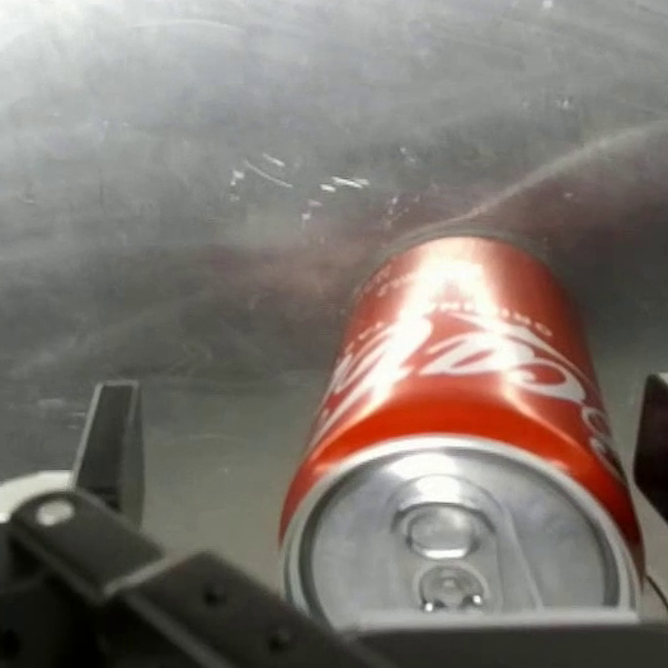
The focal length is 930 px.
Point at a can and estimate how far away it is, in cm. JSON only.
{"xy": [457, 511], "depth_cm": 13.8}
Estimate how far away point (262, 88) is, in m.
0.23
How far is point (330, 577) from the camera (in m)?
0.15
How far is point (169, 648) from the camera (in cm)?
8.7
